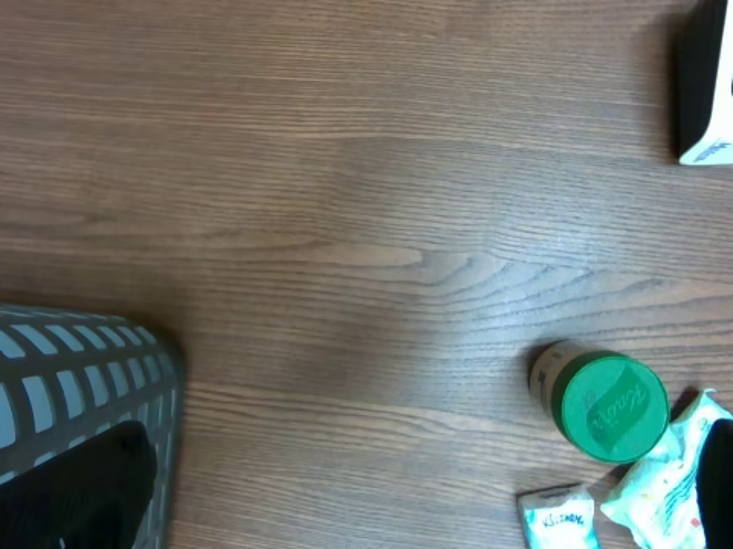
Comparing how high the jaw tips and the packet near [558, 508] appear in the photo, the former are higher.
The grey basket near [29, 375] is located 18.2 cm from the end effector's fingertips.
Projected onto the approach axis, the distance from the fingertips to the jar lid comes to 16.0 cm.
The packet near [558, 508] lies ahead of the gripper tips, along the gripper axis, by 17.3 cm.
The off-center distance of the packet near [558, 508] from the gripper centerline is 11.7 cm to the right.
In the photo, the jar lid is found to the right of the gripper.
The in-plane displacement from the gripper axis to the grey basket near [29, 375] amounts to 14.9 cm to the left and 5.3 cm down.
